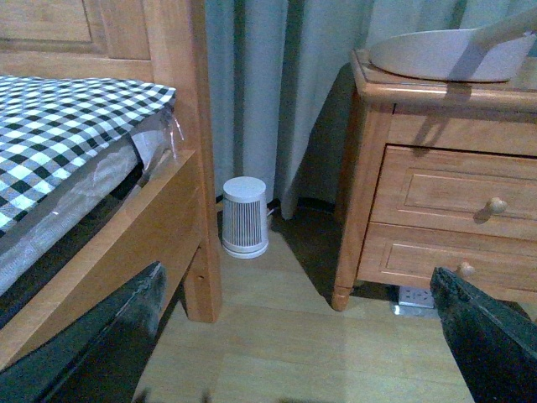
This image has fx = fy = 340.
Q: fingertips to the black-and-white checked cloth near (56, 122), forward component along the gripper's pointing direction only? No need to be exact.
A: Estimated 0.22 metres.
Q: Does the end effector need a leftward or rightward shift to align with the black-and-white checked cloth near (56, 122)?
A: Going by the photo, left.
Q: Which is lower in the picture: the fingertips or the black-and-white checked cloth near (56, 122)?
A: The fingertips are lower in the picture.
